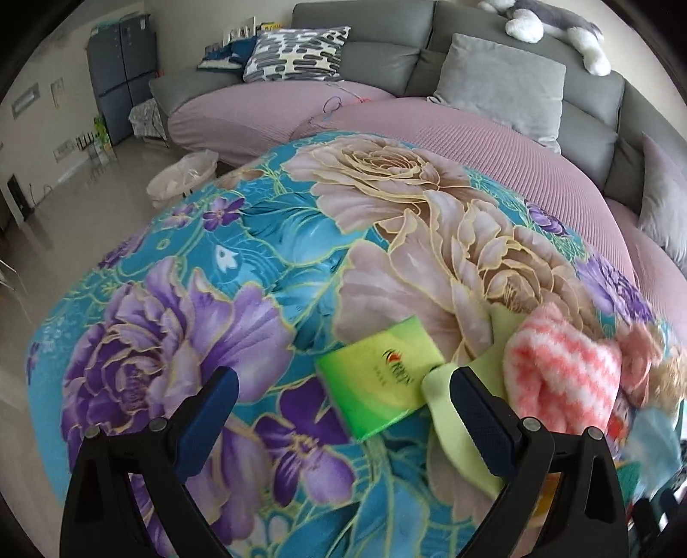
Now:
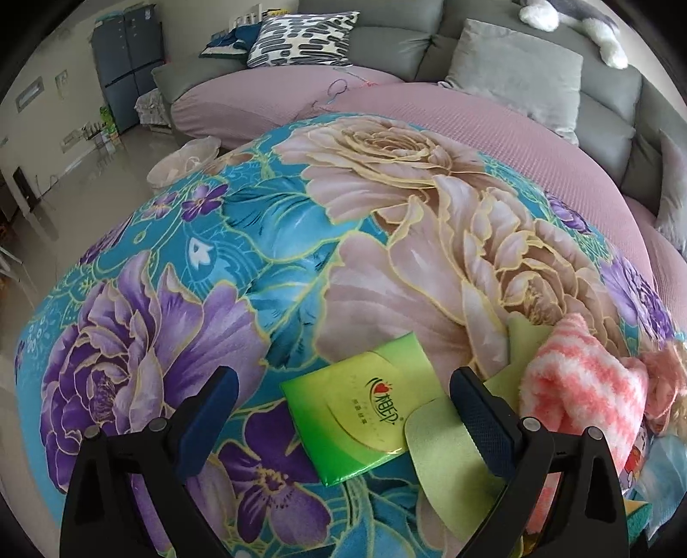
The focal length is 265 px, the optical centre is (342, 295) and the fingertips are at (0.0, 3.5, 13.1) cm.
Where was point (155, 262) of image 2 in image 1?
[183, 266]
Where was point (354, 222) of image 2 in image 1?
[360, 233]
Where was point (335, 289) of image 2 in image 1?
[348, 287]
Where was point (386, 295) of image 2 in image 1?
[390, 291]
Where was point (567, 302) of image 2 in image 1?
[543, 295]
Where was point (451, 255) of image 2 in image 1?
[441, 258]
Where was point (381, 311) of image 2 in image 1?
[387, 303]
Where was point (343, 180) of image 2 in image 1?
[348, 196]
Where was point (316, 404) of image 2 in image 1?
[345, 372]
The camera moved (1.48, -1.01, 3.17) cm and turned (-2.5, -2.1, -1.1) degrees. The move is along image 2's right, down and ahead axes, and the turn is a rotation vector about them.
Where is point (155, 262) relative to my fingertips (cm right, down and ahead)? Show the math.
Same point in image 1: (183, 266)
Lens distortion: too large to triangulate
Estimated depth ~ 15.5 cm
Right of the camera ~ -13.5 cm
Down from the camera ~ -2.4 cm
Offset = (right, down, depth) - fingertips = (-13.5, -2.4, 15.5) - (0.0, 3.5, 13.1) = (-13.5, -5.9, 2.4) cm
Between the fingers? no
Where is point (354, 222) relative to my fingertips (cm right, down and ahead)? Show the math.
Same point in image 1: (360, 233)
Lens distortion: too large to triangulate
Estimated depth ~ 17.1 cm
Right of the camera = (x - centre x) * depth / focal length = (354 - 342) * 17.1 / 265 = 0.8 cm
Down from the camera = (y - centre y) * depth / focal length = (222 - 295) * 17.1 / 265 = -4.7 cm
Offset = (right, down, depth) - fingertips = (0.8, -4.7, 17.1) - (0.0, 3.5, 13.1) = (0.8, -8.2, 4.0) cm
Between the fingers? no
